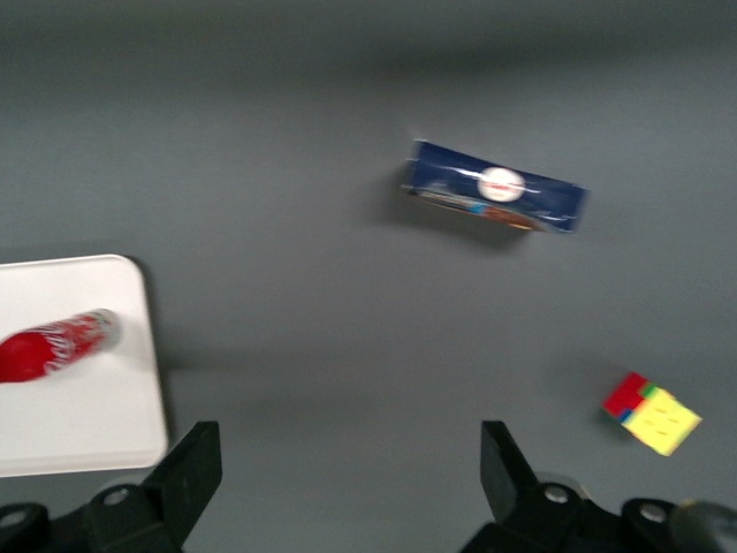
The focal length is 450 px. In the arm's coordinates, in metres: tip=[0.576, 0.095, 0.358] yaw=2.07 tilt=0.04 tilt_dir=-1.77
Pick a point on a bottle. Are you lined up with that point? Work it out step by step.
Bottle: pixel (37, 351)
Where the gripper would land: (378, 290)
Offset right in the picture ≈ -0.328 m
Offset up in the picture ≈ -0.039 m
Picture right, in the arm's axes = (cos(yaw), sin(yaw)) = (cos(2.07), sin(2.07)) = (-0.479, 0.878)
Picture up, in the arm's axes = (-sin(yaw), cos(yaw)) = (-0.878, -0.479)
Move = offset right × picture right + offset up × picture up = -0.328 × (-0.479, 0.878) + (-0.039) × (-0.878, -0.479) = (0.191, -0.269) m
Goal = tip + move = (0.576, 0.095) + (0.191, -0.269) = (0.767, -0.174) m
Distance to move = √(0.191² + (-0.269)²) = 0.330 m
Lined up (within 0.02 m)? 0.330 ≥ 0.02, so no
